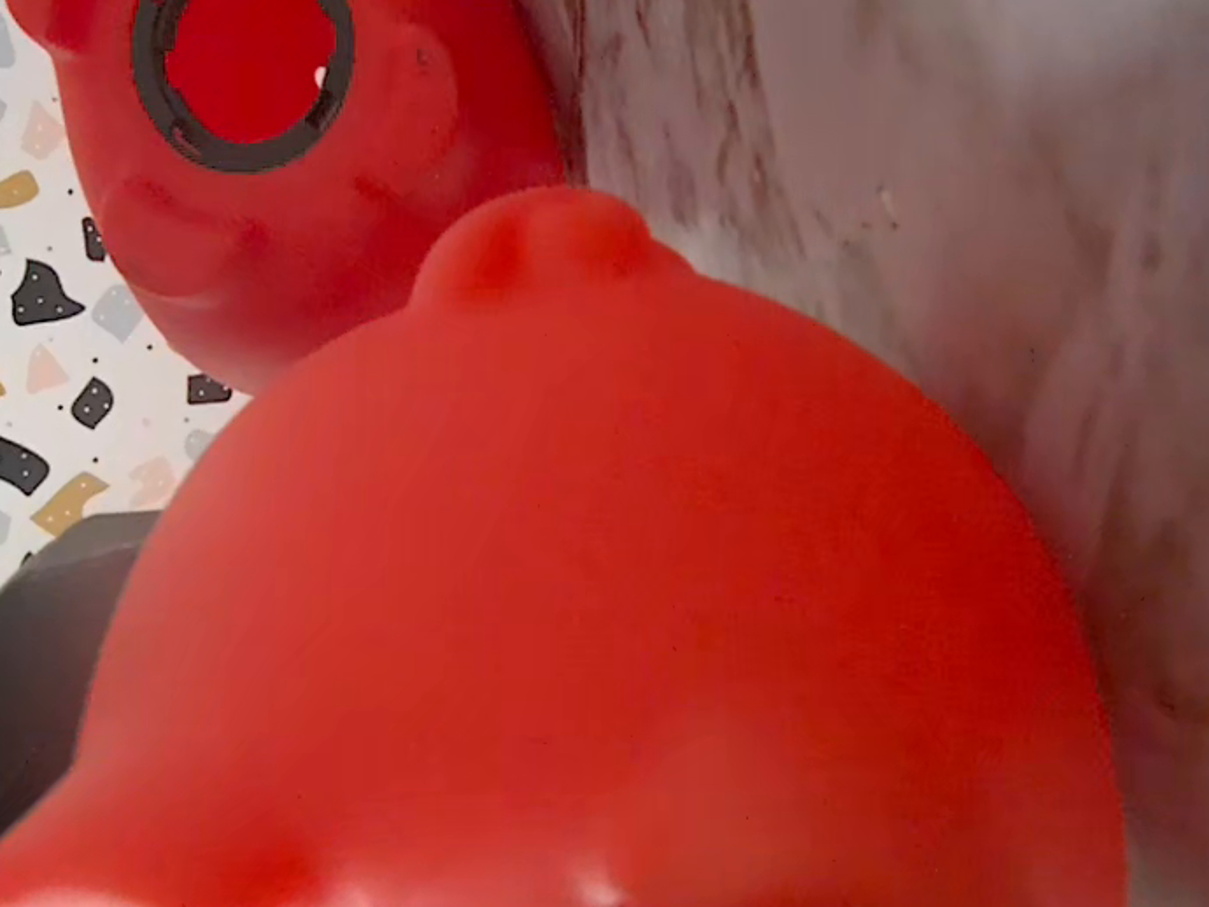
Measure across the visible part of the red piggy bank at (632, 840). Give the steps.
Physical size ≈ 8.7 cm
Edges: (0, 840), (1120, 840)
Size in pixels = 1120 - 0 = 1120 px
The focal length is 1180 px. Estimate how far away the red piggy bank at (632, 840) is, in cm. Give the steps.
Distance = focal length · physical size / size in pixels = 1180 · 8.7 / 1120 = 9.2 cm
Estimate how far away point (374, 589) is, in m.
0.090
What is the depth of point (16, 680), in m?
0.185
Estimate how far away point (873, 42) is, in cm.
11.4
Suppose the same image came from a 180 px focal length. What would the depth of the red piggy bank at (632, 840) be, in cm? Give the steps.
Distance = focal length · physical size / size in pixels = 180 · 8.7 / 1120 = 1.4 cm
